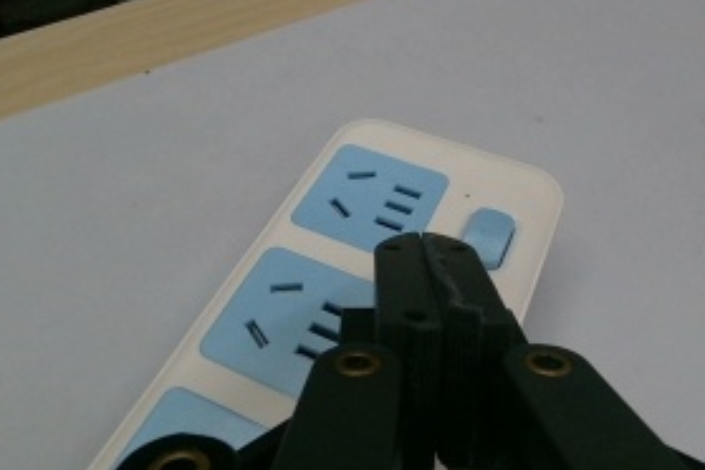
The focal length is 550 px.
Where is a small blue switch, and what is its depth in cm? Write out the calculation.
Location: (491, 236)
Endpoints: (466, 226), (509, 247)
Apparent span = √((509 − 466)² + (247 − 226)²) = 48 px
Real span ≈ 1.2 cm
Distance = focal length × real span ÷ apparent span = 550 × 1.2 ÷ 48 = 13.8 cm
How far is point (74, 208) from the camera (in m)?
0.188
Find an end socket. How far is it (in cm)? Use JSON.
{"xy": [372, 200], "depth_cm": 14.9}
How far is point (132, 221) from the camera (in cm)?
18.4
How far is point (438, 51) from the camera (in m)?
0.235
